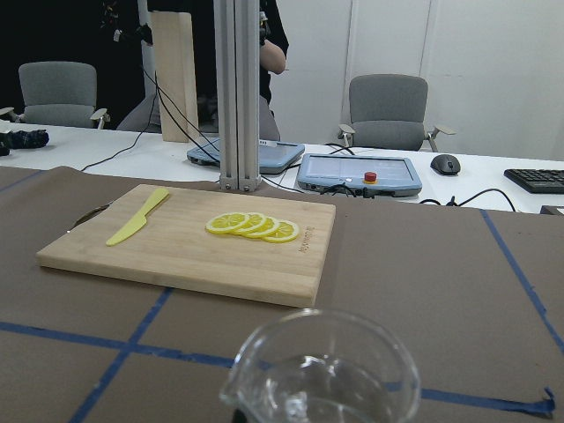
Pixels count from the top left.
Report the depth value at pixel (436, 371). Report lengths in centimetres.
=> 35.2cm, roughly.
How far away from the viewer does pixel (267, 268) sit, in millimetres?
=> The camera is 460mm from pixel (267, 268).
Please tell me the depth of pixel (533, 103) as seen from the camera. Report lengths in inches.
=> 91.9in.
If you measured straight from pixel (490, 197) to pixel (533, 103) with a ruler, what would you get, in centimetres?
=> Straight line: 174.7cm.
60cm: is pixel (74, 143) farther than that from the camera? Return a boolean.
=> True
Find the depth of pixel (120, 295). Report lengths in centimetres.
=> That's 43.8cm.
